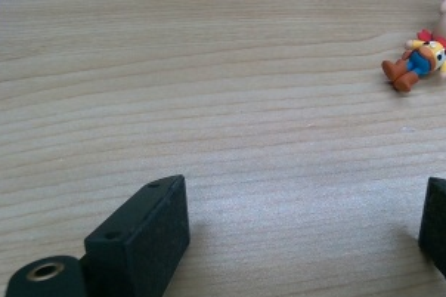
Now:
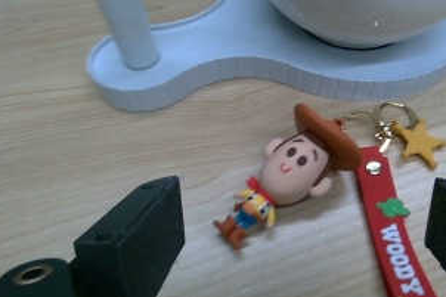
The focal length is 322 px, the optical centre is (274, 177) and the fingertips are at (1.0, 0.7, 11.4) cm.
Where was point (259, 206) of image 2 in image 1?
[437, 50]
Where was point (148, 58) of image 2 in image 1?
out of view
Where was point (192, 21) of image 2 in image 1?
out of view
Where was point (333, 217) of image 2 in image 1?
out of view
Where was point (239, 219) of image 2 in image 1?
[411, 66]
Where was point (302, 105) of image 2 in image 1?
out of view
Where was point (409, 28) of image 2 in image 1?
out of view
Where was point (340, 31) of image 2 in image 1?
out of view
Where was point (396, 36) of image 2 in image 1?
out of view
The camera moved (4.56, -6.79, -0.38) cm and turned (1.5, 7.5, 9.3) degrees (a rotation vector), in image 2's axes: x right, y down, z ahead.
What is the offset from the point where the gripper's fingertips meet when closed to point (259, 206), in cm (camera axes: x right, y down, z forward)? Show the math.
Same point in image 1: (437, 50)
Lens distortion: small
With the camera's turn undone = (437, 50) rotated by (-1.5, -7.5, -9.3) degrees = (366, 46)
Disparity in y = 46 - 206 = -160 px
Pixels from centre = 46 - 177 = -131 px
Depth = (focal length × move down - pixels from centre × move ahead) / disparity = (322 × (-6.79) - (-131) × (-0.38)) / (-160) = (-2186.38 - 49.78) / (-160) = -2236.16 / (-160) = 14.0 cm
Right of the camera = (x - centre x) × depth / focal length = (259 - 274) × 14.0 / 322 = -0.7 cm
Down from the camera = (y - centre y) × depth / focal length = (206 - 177) × 14.0 / 322 = 1.3 cm
Offset = (right, down, depth) - fingertips = (-0.7, 1.3, 14.0) - (1.0, 0.7, 11.4) = (-1.7, 0.6, 2.6) cm
Would the fingertips close on that exact spot? no
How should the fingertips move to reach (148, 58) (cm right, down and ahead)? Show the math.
Same point in image 1: out of view, so can't triangulate
Depth ≈ 17.7 cm
Right of the camera = (x - centre x) × depth / focal length = (148 - 274) × 17.7 / 322 = -6.9 cm
Down from the camera = (y - centre y) × depth / focal length = (58 - 177) × 17.7 / 322 = -6.5 cm
Offset = (right, down, depth) - fingertips = (-6.9, -6.5, 17.7) - (1.0, 0.7, 11.4) = (-7.9, -7.2, 6.3) cm
Would the fingertips close on that exact spot? no
